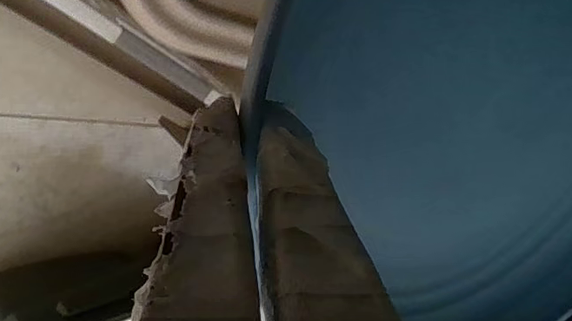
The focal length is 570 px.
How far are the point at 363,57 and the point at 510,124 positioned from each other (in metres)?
0.07

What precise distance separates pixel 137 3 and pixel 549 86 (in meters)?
0.16

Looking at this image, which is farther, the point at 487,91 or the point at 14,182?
the point at 14,182

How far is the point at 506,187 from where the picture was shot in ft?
0.75

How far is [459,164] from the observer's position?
217mm

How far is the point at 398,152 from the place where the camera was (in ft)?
0.66

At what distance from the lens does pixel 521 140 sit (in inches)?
8.89

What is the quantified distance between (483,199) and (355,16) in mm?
96

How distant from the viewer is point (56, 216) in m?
0.65

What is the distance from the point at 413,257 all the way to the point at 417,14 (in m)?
0.09

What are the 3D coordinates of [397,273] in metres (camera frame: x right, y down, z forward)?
(0.038, 0.040, 0.206)

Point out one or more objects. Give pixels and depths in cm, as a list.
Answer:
- dish (495, 96): 21.3 cm

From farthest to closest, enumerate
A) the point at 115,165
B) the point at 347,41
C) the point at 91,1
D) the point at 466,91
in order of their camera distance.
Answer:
the point at 115,165 > the point at 91,1 > the point at 466,91 > the point at 347,41

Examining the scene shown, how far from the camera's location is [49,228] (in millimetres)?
654

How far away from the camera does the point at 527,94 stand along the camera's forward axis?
22.0 centimetres

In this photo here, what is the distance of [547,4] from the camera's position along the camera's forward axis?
20.6 cm

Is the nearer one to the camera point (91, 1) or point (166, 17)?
point (166, 17)

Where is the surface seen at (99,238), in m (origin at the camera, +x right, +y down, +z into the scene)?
(-0.239, 0.100, 0.696)
